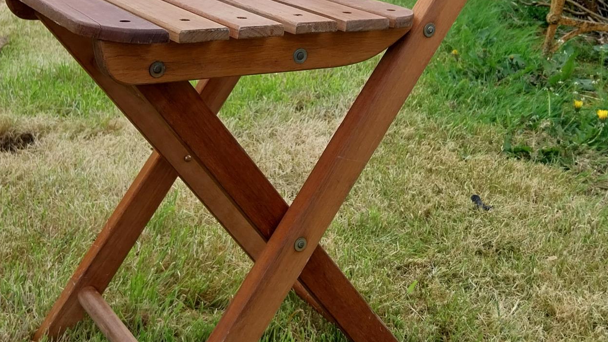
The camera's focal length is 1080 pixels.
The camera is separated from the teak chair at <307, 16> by 36.0 inches.
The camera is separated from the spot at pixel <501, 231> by 57.5 inches.
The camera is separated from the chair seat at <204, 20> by 34.7 inches.
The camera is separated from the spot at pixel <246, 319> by 37.6 inches.
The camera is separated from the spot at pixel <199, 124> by 37.3 inches.
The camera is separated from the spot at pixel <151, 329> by 47.1 inches.
